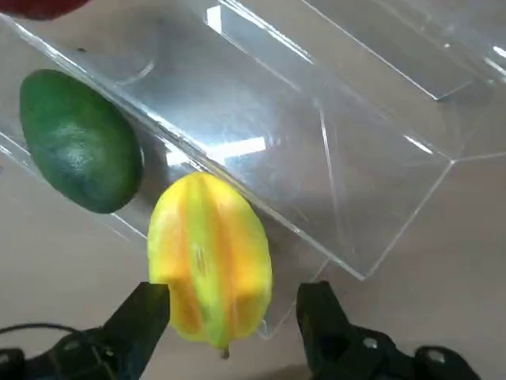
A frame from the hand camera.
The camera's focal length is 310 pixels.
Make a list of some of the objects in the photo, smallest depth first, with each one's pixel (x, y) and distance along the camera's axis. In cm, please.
- yellow star fruit: [206, 242]; 15.8 cm
- green avocado: [77, 138]; 16.2 cm
- clear plastic container: [338, 121]; 24.6 cm

